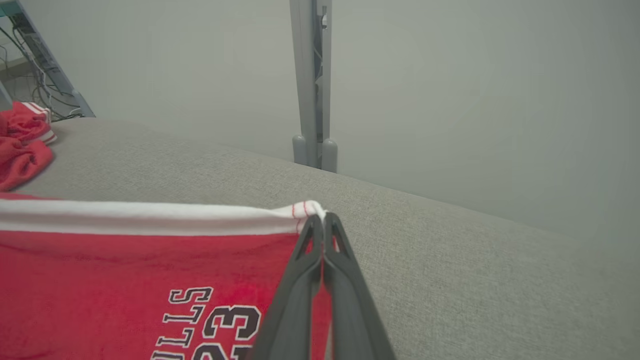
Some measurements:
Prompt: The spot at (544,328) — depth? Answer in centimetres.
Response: Looks like 17.9 centimetres.

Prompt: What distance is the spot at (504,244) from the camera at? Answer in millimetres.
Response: 242 millimetres.

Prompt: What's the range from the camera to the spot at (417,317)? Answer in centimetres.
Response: That's 18.5 centimetres.

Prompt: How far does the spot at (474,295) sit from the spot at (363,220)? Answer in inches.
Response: Roughly 4.6 inches.

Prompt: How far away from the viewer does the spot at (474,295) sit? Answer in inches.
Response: The camera is 7.9 inches from the spot at (474,295).

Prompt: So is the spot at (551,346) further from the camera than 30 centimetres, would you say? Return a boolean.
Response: False

